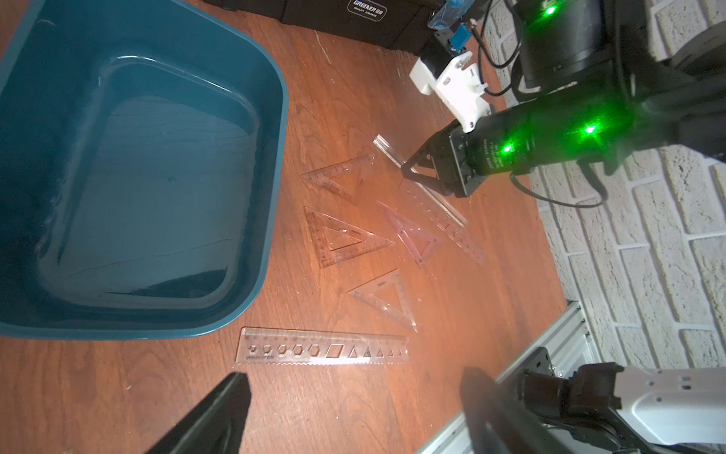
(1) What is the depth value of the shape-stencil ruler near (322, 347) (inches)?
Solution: Around 11.1 in.
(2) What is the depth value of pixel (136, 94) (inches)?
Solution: Around 9.2 in.
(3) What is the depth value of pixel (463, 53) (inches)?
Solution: Around 9.9 in.
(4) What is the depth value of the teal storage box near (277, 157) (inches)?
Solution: Around 8.8 in.
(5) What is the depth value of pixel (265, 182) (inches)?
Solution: Around 9.6 in.
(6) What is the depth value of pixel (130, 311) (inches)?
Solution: Around 7.9 in.
